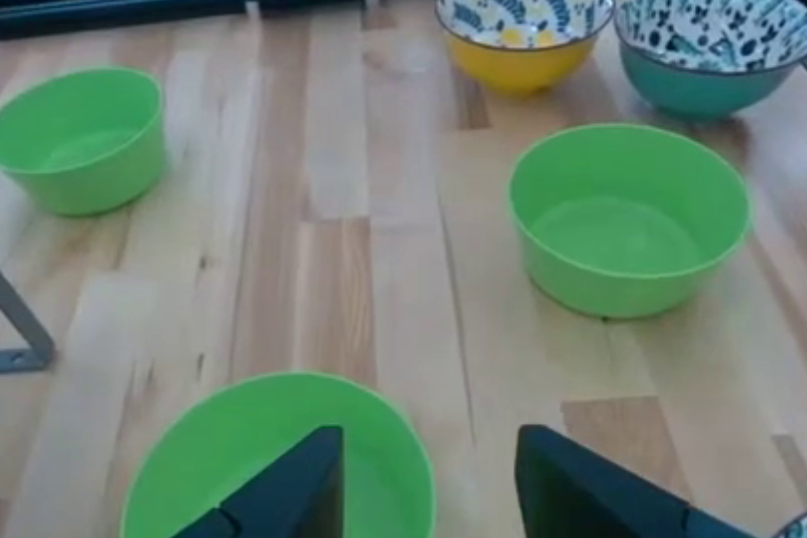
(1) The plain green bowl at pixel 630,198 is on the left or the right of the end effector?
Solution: Hmm, right.
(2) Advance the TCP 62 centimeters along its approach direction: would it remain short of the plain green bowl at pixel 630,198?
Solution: No
